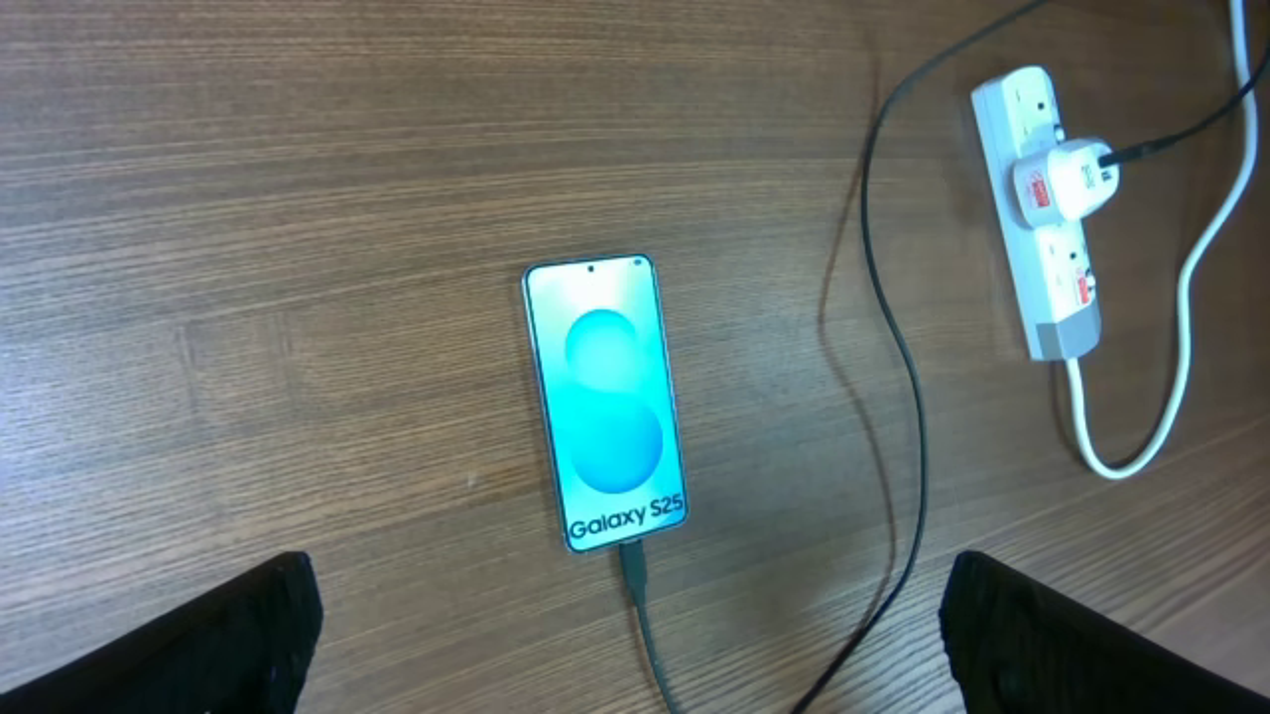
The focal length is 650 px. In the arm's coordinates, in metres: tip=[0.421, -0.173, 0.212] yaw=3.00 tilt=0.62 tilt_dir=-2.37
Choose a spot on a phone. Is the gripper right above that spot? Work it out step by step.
Phone: pixel (592, 304)
Spot straight below the gripper: (440, 438)
Gap right in the picture ≈ 0.072 m
Gap up in the picture ≈ 0.066 m
Picture right, in the arm's axes = (cos(yaw), sin(yaw)) = (cos(3.00), sin(3.00)) = (-0.990, 0.141)
Picture up, in the arm's axes = (-sin(yaw), cos(yaw)) = (-0.141, -0.990)
Move = gap right * picture right + gap up * picture up = 0.072 * (-0.990, 0.141) + 0.066 * (-0.141, -0.990) = (-0.081, -0.055) m
New position = tip + move = (0.421, -0.173) + (-0.081, -0.055) = (0.340, -0.228) m
Distance to move = sqrt((-0.081)^2 + (-0.055)^2) = 0.098 m
Lined up (within 0.02 m)? 0.098 >= 0.02, so no
